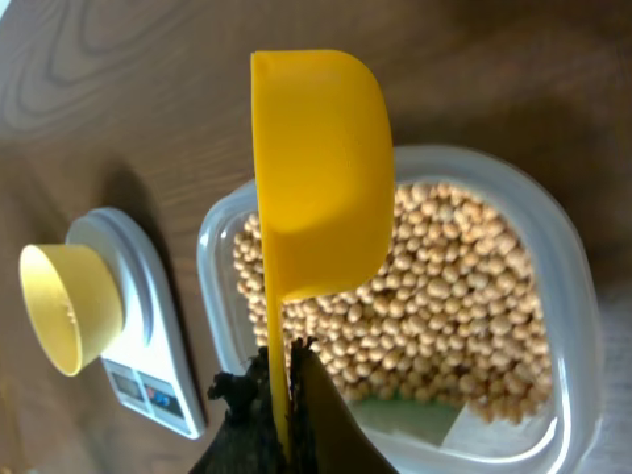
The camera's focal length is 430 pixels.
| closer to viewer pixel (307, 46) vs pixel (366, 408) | pixel (366, 408) |
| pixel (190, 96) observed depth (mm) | 300 |
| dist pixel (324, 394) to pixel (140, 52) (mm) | 336 |
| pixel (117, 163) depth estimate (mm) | 384 |
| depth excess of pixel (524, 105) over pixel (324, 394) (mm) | 106 |
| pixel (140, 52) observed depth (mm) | 324 |
